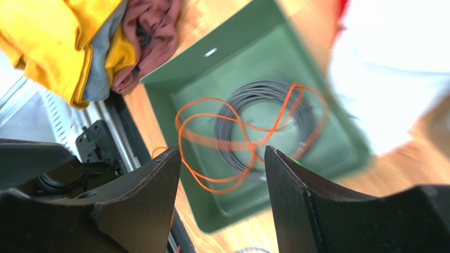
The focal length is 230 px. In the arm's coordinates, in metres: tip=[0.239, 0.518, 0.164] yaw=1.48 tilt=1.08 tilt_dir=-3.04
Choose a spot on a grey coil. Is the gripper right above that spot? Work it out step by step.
Grey coil: at (263, 90)
Spot straight below the gripper: (261, 157)
Gap right in the image ≈ 0.007 m
Gap up in the image ≈ 0.082 m
Image right, in the arm's axes = (cos(yaw), sin(yaw)) = (cos(1.48), sin(1.48)) = (0.091, 0.996)
Image up, in the arm's axes = (-sin(yaw), cos(yaw)) = (-0.996, 0.091)
Move = gap right * image right + gap up * image up = 0.007 * (0.091, 0.996) + 0.082 * (-0.996, 0.091) = (-0.081, 0.014) m
Target = tip + move = (0.239, 0.518) + (-0.081, 0.014) = (0.158, 0.532) m
Distance to move = sqrt((-0.081)^2 + 0.014^2) = 0.082 m
Lined up (within 0.02 m)? 0.082 >= 0.02, so no
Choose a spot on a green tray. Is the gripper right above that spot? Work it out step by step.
Green tray: at (258, 49)
Spot straight below the gripper: (261, 157)
Gap right in the image ≈ 0.002 m
Gap up in the image ≈ 0.140 m
Image right, in the arm's axes = (cos(yaw), sin(yaw)) = (cos(1.48), sin(1.48)) = (0.091, 0.996)
Image up, in the arm's axes = (-sin(yaw), cos(yaw)) = (-0.996, 0.091)
Move = gap right * image right + gap up * image up = 0.002 * (0.091, 0.996) + 0.140 * (-0.996, 0.091) = (-0.139, 0.015) m
Target = tip + move = (0.239, 0.518) + (-0.139, 0.015) = (0.100, 0.533) m
Distance to move = sqrt((-0.139)^2 + 0.015^2) = 0.140 m
Lined up (within 0.02 m)? 0.140 >= 0.02, so no
